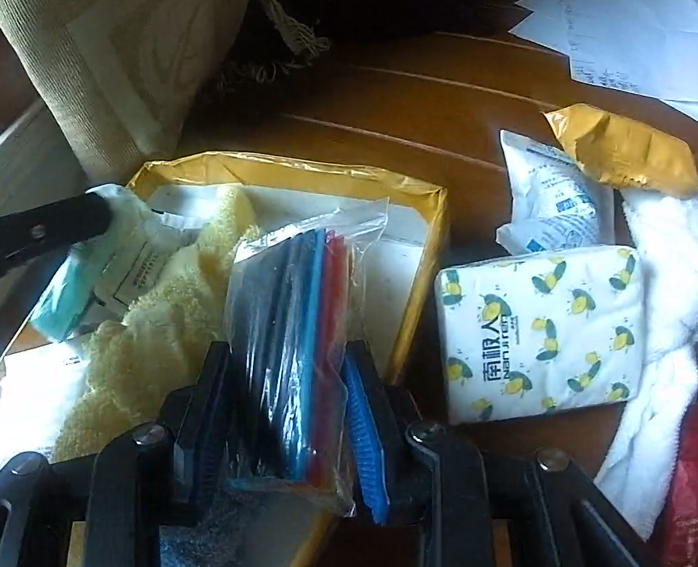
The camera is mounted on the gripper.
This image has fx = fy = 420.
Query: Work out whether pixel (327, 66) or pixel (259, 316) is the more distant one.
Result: pixel (327, 66)
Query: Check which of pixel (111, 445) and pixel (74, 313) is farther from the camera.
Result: pixel (74, 313)
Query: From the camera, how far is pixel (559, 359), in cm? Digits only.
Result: 12.5
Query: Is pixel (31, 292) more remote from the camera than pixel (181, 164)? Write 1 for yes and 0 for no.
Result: 1
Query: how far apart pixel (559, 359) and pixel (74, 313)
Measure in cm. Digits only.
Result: 18.9
